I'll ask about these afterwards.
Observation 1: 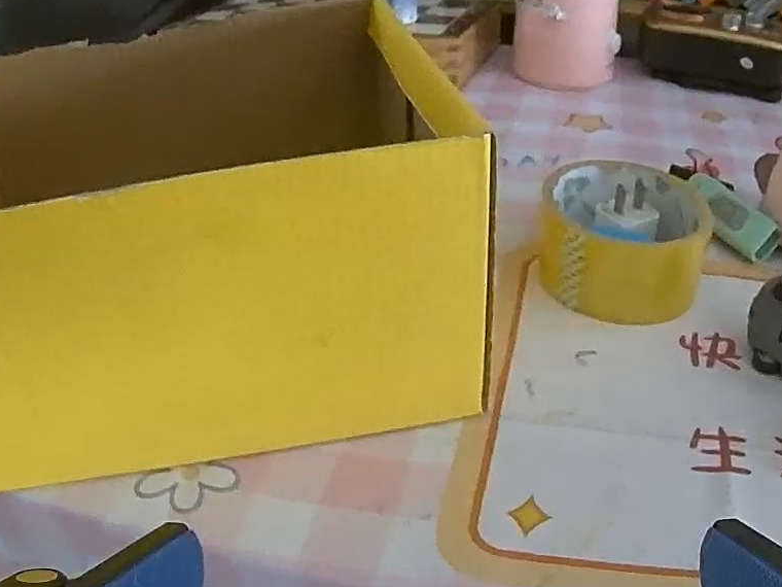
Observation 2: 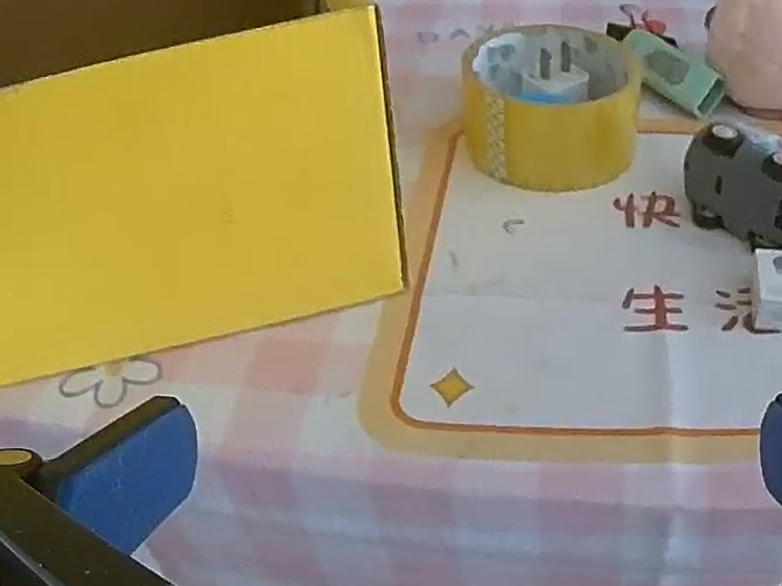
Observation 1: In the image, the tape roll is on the right.
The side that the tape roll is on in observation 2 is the right.
